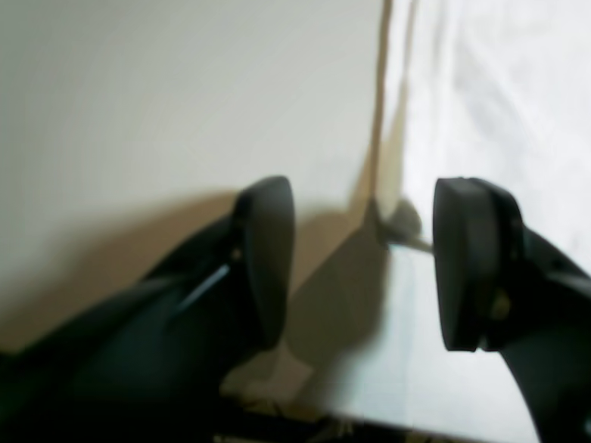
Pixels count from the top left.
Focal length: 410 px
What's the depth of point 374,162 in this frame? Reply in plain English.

The camera sees point 374,162 at a depth of 15.6 cm.

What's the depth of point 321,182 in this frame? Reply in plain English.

The camera sees point 321,182 at a depth of 15.0 cm.

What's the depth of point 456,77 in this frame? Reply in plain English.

The camera sees point 456,77 at a depth of 17.3 cm.

